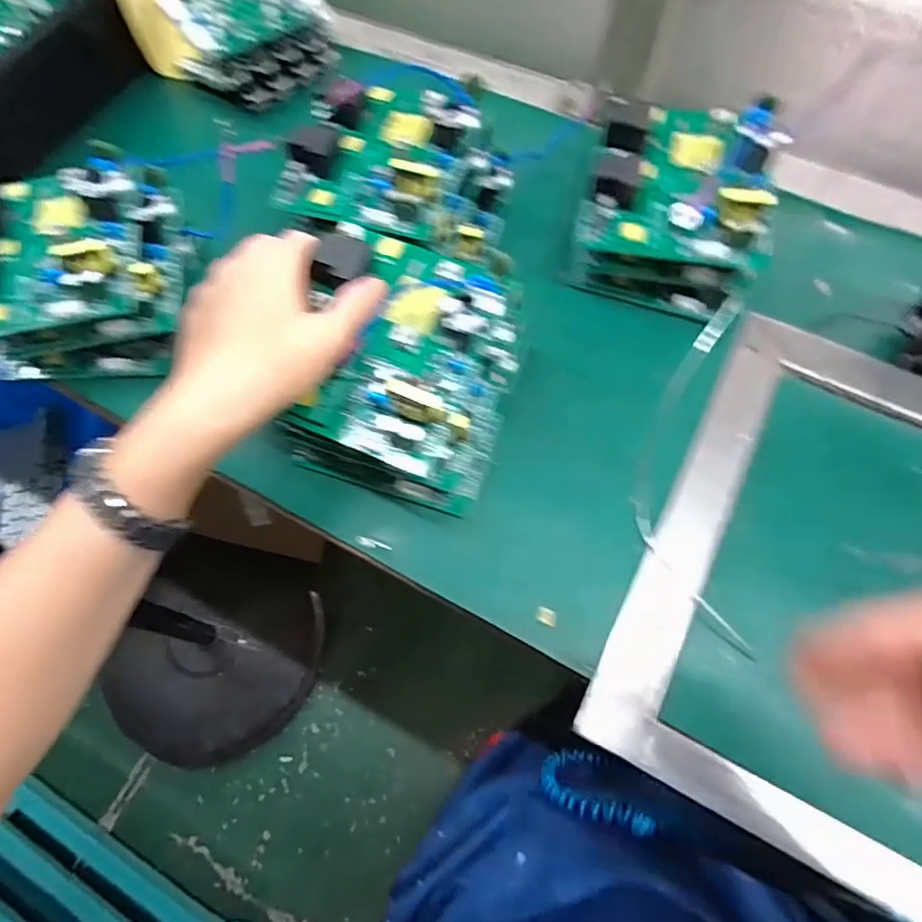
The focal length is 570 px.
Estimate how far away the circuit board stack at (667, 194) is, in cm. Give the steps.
Edges: (689, 109), (689, 319)
Physical size: about 14.1 cm
Size in the image = 319 - 109 = 210 px
Depth = focal length * physical size / size in the image = 570 * 14.1 / 210 = 38.3 cm
